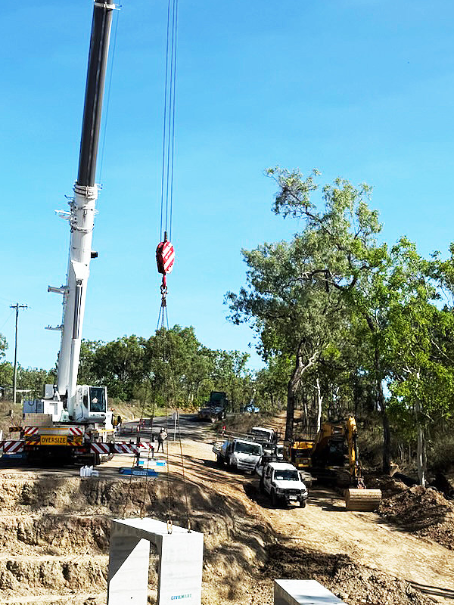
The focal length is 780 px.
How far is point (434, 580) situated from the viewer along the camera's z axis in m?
25.6

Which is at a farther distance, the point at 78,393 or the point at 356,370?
the point at 356,370

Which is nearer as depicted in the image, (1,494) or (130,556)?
(130,556)

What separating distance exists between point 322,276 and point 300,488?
1837cm

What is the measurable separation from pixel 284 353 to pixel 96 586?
43.0 m

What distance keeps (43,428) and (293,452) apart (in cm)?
1673

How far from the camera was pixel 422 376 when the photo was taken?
4076cm

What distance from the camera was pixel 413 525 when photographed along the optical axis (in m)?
31.4

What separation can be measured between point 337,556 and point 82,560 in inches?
335

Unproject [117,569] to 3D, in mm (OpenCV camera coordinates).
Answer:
(-2575, 6278, 17713)

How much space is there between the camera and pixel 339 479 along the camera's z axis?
38246mm

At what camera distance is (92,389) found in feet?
98.6

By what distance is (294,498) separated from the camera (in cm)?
3180

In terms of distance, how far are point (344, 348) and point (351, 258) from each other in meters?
8.97

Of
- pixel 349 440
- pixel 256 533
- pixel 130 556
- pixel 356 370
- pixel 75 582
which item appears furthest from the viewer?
pixel 356 370

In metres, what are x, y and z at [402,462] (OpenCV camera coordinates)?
(12.08, 11.06, 52.74)

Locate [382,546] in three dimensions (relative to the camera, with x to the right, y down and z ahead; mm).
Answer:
(5913, 9273, 28734)

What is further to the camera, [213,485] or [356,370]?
[356,370]

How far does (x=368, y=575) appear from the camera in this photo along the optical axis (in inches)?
932

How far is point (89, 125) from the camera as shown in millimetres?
25472

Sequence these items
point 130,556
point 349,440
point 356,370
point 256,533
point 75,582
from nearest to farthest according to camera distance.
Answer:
1. point 130,556
2. point 75,582
3. point 256,533
4. point 349,440
5. point 356,370

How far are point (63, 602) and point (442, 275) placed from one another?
28196 millimetres

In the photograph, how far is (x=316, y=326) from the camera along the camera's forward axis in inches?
1877
